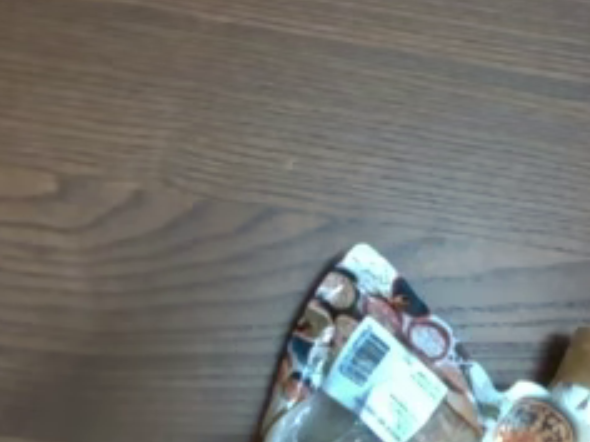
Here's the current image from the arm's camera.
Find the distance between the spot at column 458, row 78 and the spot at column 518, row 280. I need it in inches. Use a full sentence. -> The Euclidean distance from the spot at column 458, row 78 to the spot at column 518, row 280 measures 4.2 inches.
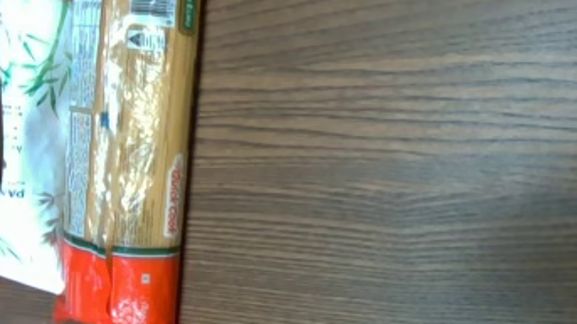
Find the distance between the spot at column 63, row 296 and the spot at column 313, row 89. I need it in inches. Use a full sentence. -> The Euclidean distance from the spot at column 63, row 296 to the spot at column 313, row 89 measures 8.4 inches.
